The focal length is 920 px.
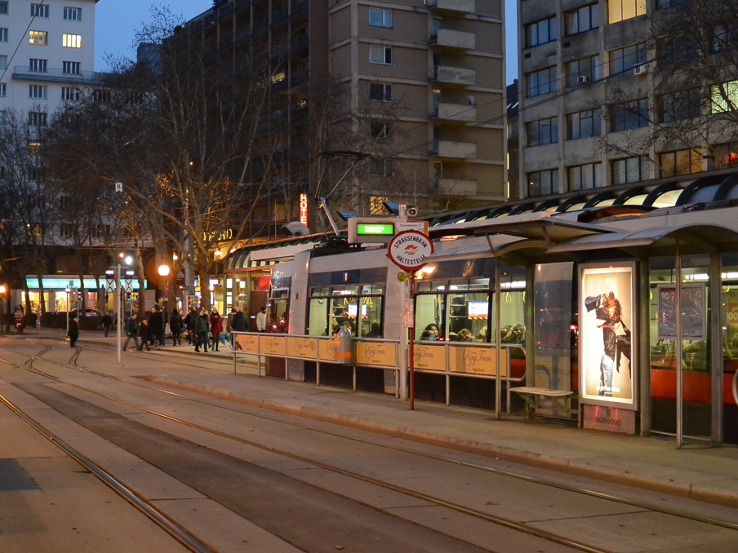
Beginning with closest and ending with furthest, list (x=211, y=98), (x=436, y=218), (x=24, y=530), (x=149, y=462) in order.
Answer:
1. (x=24, y=530)
2. (x=149, y=462)
3. (x=436, y=218)
4. (x=211, y=98)

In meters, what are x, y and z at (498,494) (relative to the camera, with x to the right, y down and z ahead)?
(1.32, 2.23, 9.45)

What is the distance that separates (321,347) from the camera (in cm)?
2111

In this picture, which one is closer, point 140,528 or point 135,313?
point 140,528

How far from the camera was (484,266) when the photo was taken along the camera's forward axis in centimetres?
1729

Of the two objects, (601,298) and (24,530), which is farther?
(601,298)

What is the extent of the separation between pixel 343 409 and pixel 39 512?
8617mm

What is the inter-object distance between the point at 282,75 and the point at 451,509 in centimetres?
5900

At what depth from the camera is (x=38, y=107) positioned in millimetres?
66690

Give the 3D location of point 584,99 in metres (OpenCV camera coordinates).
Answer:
(12.29, -10.07, 52.83)

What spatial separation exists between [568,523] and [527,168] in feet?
163

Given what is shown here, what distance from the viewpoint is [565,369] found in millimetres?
14073

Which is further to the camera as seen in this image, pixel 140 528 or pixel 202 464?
pixel 202 464

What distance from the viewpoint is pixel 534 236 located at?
13.7m

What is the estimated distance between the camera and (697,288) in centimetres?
1163

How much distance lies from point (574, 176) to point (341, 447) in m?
43.3

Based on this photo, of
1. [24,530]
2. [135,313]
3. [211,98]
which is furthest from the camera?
[135,313]

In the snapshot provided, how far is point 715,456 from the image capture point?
11157mm

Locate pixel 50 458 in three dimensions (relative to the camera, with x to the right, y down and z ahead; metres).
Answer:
(-3.93, 2.25, 11.32)

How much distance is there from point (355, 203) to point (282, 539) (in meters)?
46.0

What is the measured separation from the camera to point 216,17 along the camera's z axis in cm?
6805

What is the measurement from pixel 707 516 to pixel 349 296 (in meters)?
14.3

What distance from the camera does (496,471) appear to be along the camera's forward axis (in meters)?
10.8
